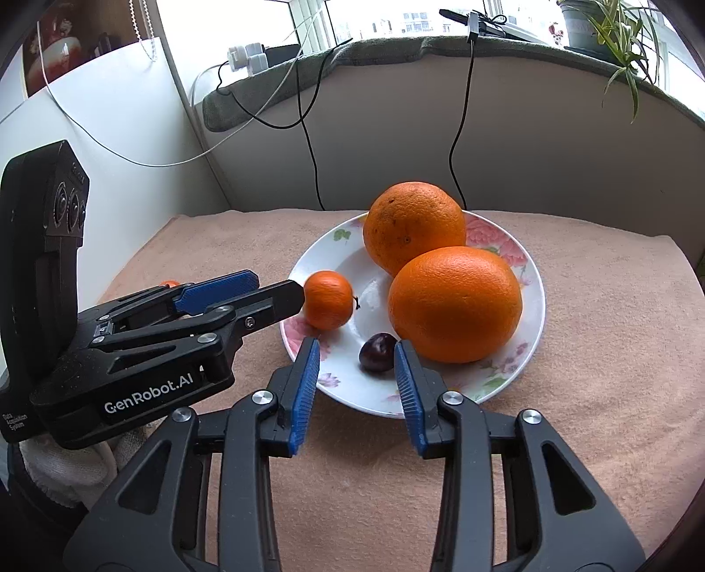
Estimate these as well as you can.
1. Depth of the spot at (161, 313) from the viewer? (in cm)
The spot at (161, 313) sits about 13.0 cm away.
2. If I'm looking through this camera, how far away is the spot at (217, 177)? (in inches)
Estimated at 20.5 in.
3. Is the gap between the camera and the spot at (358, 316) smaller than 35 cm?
Yes
